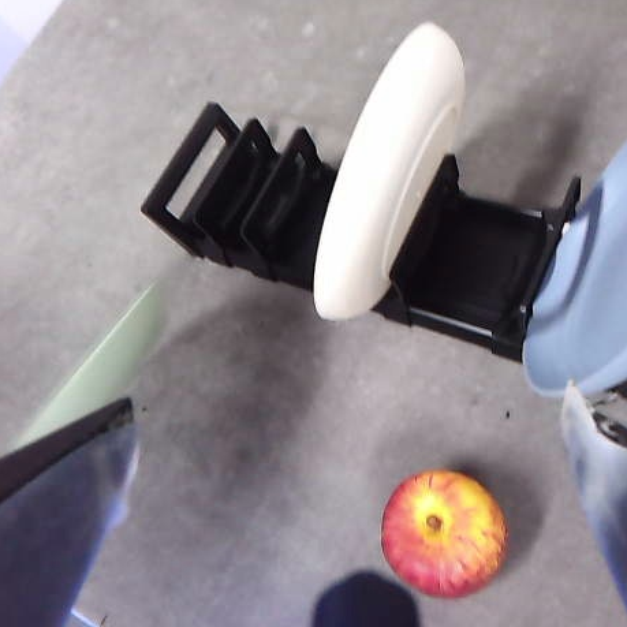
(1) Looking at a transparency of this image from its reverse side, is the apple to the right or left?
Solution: Left.
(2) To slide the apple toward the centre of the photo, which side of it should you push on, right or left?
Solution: Right.
